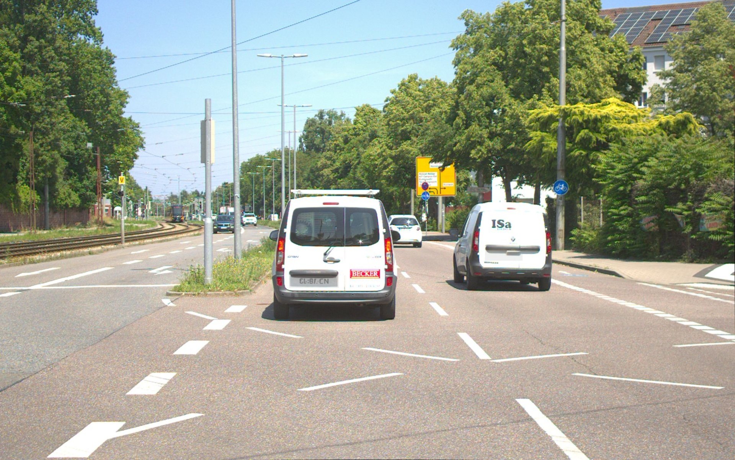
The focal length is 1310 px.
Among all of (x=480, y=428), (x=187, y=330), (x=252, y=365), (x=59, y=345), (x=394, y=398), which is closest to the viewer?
(x=480, y=428)

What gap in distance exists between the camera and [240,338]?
1580cm

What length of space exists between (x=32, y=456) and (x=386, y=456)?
2.20m

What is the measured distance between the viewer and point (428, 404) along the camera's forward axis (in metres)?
10.5

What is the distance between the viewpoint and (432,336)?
16079 mm

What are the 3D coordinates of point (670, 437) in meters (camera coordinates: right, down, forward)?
(2.08, 1.43, 8.92)

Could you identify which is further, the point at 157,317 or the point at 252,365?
the point at 157,317

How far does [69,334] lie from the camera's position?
1620cm

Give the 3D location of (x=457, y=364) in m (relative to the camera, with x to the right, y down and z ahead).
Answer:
(0.94, 1.40, 13.30)

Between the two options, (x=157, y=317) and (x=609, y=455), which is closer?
(x=609, y=455)

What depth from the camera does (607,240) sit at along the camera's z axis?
44862 mm

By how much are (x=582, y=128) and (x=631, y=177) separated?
41.5 feet

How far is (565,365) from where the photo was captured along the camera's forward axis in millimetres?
13258

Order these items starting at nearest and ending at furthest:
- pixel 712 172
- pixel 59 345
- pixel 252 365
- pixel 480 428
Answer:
pixel 480 428
pixel 252 365
pixel 59 345
pixel 712 172

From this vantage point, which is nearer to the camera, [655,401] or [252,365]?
[655,401]

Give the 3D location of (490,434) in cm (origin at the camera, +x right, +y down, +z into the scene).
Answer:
(86, 142, 902)

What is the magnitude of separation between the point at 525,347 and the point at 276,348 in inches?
113

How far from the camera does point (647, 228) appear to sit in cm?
4248

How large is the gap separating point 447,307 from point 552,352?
688 cm

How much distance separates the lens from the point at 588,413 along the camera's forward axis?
32.6 ft

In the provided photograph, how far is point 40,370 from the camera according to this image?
12.6 m

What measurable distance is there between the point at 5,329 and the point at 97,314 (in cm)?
245

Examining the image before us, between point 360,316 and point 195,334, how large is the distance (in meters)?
3.62
